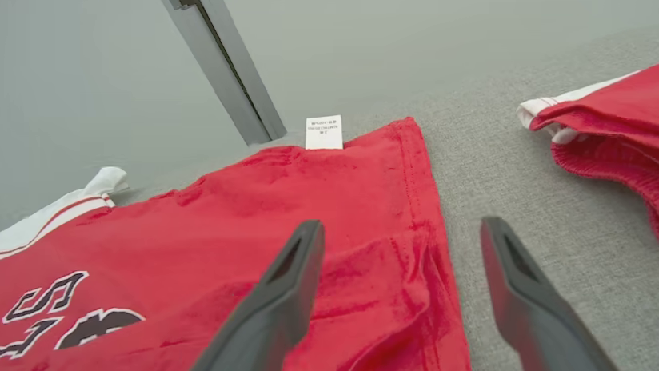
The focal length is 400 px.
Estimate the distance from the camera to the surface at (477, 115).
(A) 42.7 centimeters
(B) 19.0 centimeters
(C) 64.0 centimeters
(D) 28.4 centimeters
D
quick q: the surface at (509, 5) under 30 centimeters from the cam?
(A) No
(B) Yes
A
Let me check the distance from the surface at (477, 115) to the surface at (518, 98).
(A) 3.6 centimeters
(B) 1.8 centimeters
A
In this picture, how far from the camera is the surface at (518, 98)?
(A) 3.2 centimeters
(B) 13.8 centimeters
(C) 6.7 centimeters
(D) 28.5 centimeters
D
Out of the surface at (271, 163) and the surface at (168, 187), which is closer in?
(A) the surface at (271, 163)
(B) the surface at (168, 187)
A
